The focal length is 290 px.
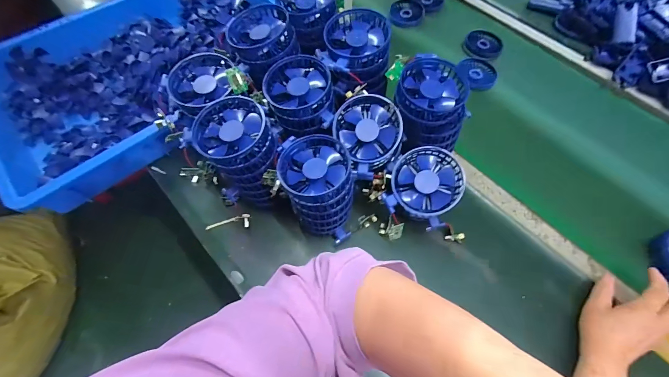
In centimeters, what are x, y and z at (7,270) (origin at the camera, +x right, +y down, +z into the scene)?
(-85.4, 21.4, 76.2)

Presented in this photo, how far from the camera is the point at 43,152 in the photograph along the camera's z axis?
0.518 metres

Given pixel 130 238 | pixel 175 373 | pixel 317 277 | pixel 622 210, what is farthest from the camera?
pixel 130 238

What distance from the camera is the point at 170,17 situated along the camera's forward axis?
0.662 metres

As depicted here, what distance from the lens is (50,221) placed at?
1.038m

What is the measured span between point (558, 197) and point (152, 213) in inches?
62.72

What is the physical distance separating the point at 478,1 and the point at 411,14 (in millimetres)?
188

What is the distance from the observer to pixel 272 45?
392 millimetres

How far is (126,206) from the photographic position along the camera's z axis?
1.300 metres

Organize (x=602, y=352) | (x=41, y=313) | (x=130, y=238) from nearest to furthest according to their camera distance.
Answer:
(x=602, y=352) < (x=41, y=313) < (x=130, y=238)

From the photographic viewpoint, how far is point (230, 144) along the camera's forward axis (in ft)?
1.163

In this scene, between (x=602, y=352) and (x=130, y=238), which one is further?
(x=130, y=238)

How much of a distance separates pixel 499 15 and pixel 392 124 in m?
0.567

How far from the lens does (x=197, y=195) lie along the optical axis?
19.45 inches

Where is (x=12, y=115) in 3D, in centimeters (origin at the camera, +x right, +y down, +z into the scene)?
(-59.6, -13.4, 53.9)

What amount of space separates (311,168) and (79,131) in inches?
18.77

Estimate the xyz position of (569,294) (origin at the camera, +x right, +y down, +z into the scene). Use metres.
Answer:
(0.335, 0.151, 0.415)

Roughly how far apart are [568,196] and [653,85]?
275 millimetres

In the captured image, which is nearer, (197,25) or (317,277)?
(317,277)

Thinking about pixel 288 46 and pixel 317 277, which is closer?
pixel 317 277

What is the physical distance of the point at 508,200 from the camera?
0.495 meters

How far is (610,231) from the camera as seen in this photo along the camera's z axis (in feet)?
1.798

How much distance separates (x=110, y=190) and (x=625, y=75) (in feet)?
5.501
